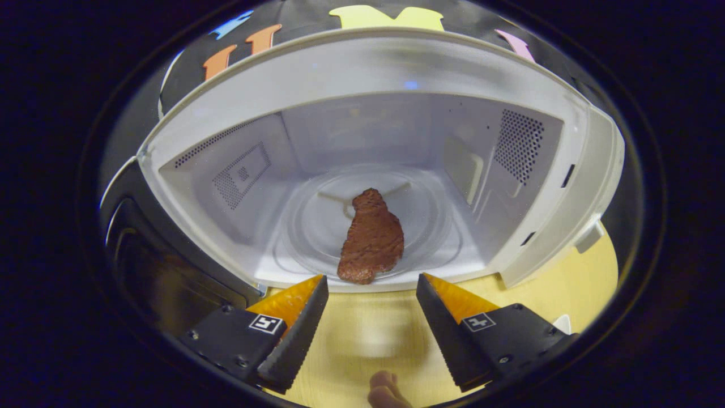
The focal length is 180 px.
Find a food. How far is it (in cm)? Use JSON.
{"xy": [371, 255], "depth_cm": 20.9}
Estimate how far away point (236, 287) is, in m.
0.165
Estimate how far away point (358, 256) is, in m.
0.209
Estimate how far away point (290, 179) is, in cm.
33.5
